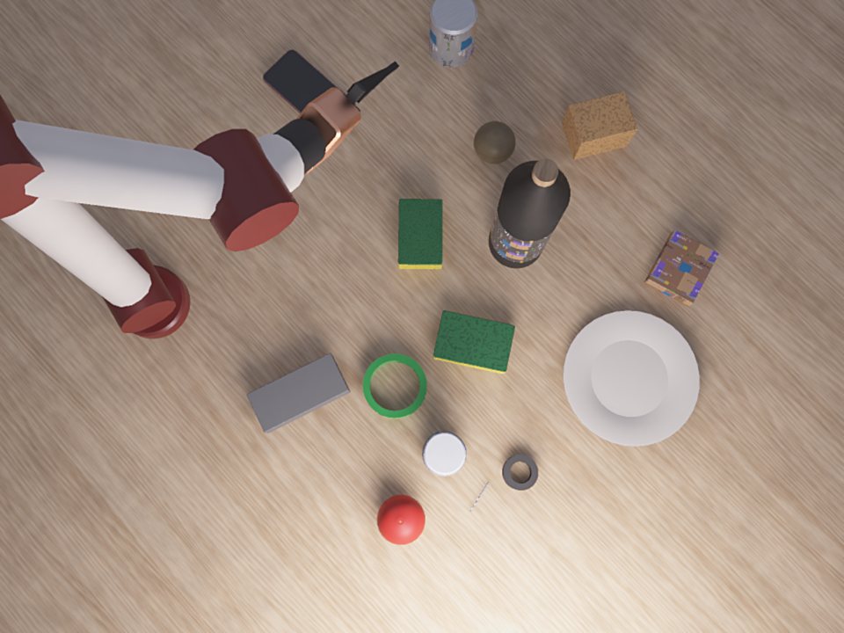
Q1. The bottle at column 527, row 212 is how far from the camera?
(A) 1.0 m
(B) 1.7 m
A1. (A) 1.0 m

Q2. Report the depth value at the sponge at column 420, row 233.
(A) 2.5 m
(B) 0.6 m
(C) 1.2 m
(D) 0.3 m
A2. (C) 1.2 m

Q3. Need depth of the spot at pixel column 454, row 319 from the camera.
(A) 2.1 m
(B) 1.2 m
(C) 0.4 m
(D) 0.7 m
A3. (B) 1.2 m

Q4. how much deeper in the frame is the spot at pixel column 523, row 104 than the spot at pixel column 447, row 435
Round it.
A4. 0.2 m

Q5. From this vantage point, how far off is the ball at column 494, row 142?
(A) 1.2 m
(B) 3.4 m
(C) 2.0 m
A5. (A) 1.2 m

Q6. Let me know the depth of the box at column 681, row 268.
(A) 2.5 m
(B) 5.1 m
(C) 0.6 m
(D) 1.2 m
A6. (D) 1.2 m

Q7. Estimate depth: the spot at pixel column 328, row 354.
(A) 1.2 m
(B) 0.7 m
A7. (A) 1.2 m

